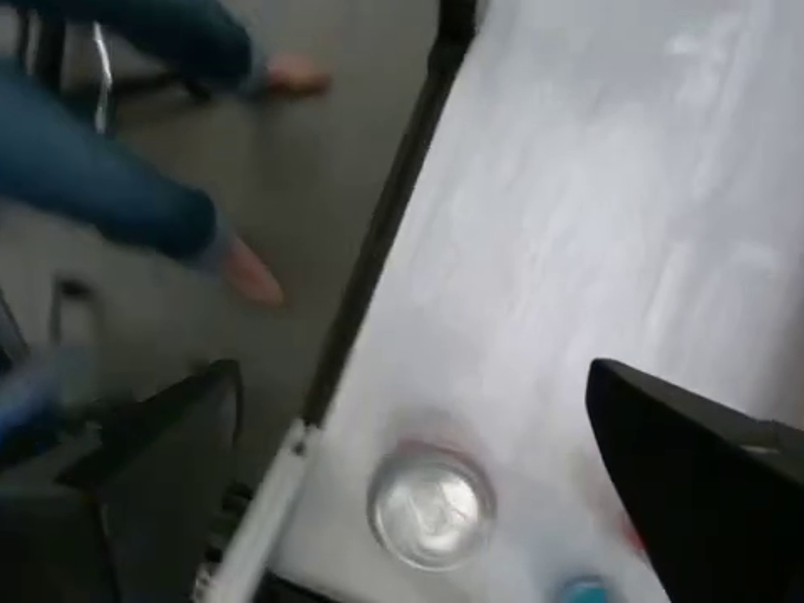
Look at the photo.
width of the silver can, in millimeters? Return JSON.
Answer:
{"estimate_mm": 88}
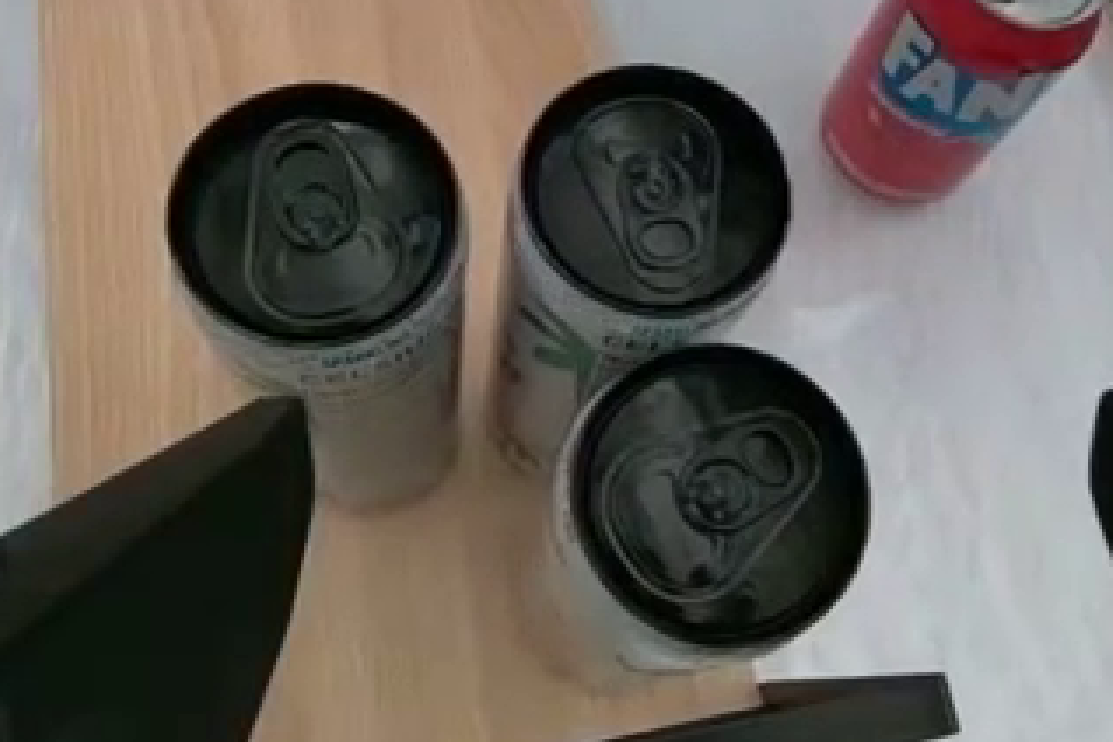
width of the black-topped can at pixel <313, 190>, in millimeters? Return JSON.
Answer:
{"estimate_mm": 52}
